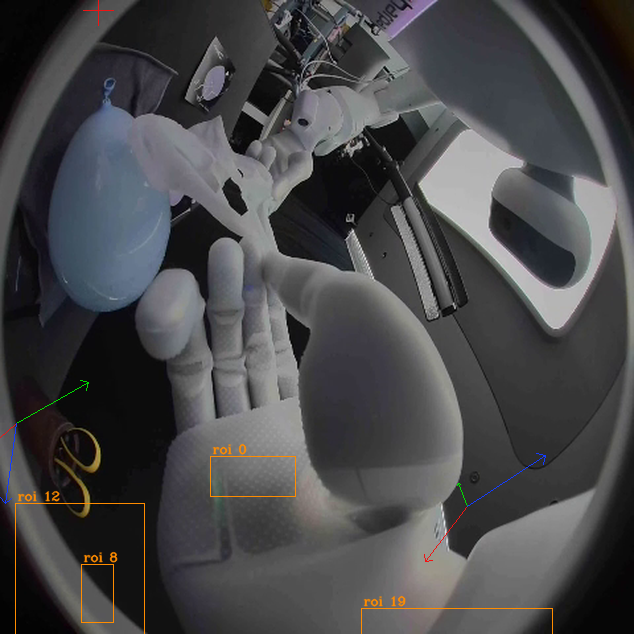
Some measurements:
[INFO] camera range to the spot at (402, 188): 49 cm.
